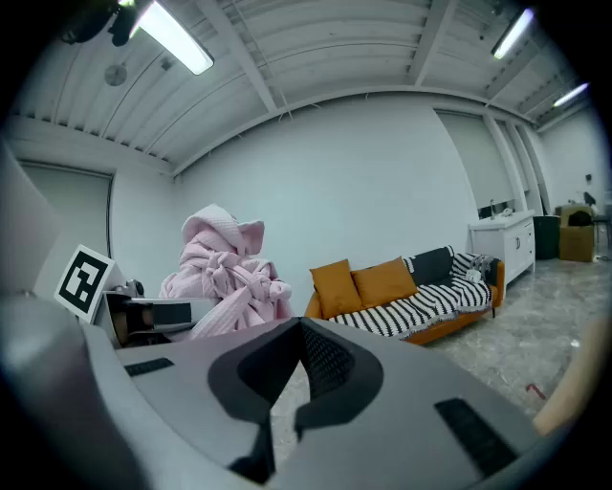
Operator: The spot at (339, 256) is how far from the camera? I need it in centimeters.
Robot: 138.4 cm from the camera.
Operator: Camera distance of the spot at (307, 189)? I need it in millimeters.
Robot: Its depth is about 1431 mm.
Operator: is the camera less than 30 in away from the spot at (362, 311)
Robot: no
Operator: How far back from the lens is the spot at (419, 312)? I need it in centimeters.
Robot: Roughly 79.1 cm.
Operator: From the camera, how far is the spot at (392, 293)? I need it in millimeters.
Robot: Approximately 1035 mm.
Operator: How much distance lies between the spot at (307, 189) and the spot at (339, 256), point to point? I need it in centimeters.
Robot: The distance is about 75.5 cm.
